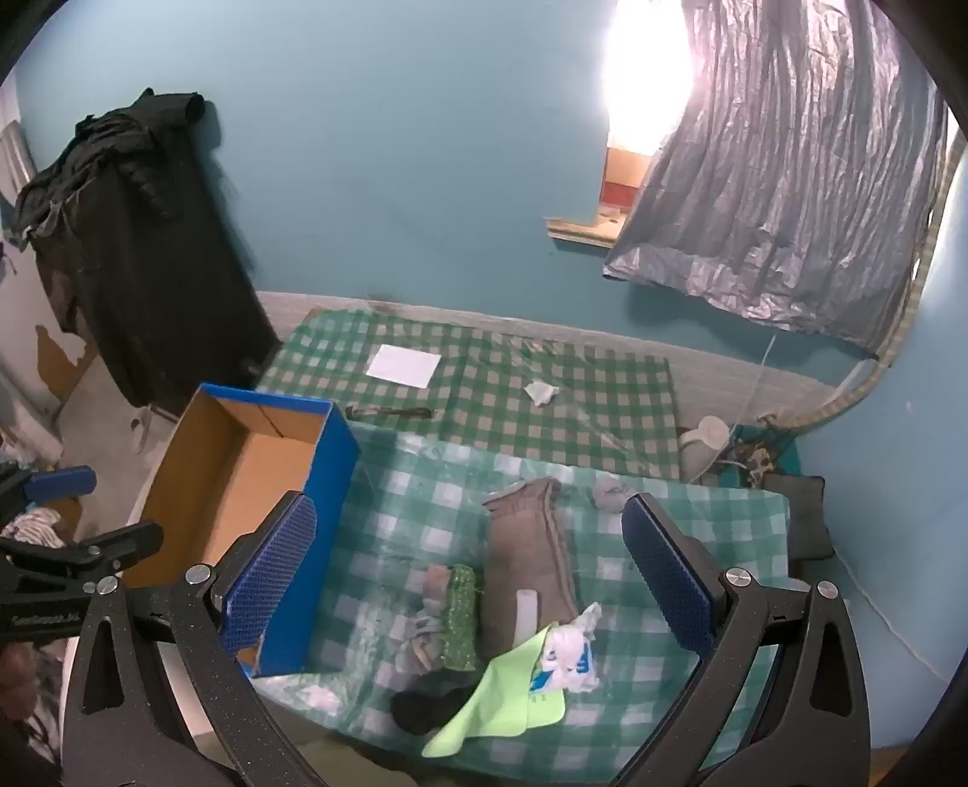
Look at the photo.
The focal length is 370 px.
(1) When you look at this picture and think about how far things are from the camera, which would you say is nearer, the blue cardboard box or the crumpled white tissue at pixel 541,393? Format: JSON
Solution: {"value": "blue cardboard box"}
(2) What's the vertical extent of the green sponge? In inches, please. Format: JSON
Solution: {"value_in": 2.4}
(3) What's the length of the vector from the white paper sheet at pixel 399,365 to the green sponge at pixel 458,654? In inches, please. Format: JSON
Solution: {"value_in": 32.1}
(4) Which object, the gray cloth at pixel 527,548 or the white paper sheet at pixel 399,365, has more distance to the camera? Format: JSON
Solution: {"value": "white paper sheet"}
